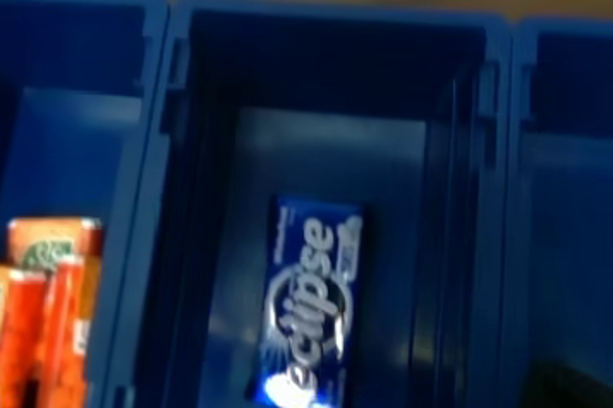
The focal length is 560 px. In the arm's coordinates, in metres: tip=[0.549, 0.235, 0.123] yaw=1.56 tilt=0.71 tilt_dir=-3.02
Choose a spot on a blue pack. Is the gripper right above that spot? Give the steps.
Blue pack: at (308, 300)
Spot straight below the gripper: (299, 332)
Gap right in the picture ≈ 0.003 m
Gap up in the picture ≈ 0.012 m
Picture right, in the arm's axes = (cos(yaw), sin(yaw)) = (cos(1.56), sin(1.56)) = (0.011, 1.000)
Picture up, in the arm's axes = (-sin(yaw), cos(yaw)) = (-1.000, 0.011)
Move = gap right × picture right + gap up × picture up = 0.003 × (0.011, 1.000) + 0.012 × (-1.000, 0.011) = (-0.012, 0.003) m
Target = tip + move = (0.549, 0.235) + (-0.012, 0.003) = (0.537, 0.238) m
Length of the move = √((-0.012)² + 0.003²) = 0.012 m
Lined up (within 0.02 m)? 0.012 < 0.02, so yes
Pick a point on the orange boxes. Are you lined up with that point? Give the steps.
Orange boxes: at (24, 323)
Spot straight below the gripper: (299, 332)
Gap right in the picture ≈ -0.101 m
Gap up in the picture ≈ 0.001 m
Picture right, in the arm's axes = (cos(yaw), sin(yaw)) = (cos(1.56), sin(1.56)) = (0.011, 1.000)
Picture up, in the arm's axes = (-sin(yaw), cos(yaw)) = (-1.000, 0.011)
Move = gap right × picture right + gap up × picture up = -0.101 × (0.011, 1.000) + 0.001 × (-1.000, 0.011) = (-0.002, -0.101) m
Target = tip + move = (0.549, 0.235) + (-0.002, -0.101) = (0.547, 0.134) m
Length of the move = √((-0.002)² + (-0.101)²) = 0.101 m
Lined up (within 0.02 m)? 0.101 ≥ 0.02, so no
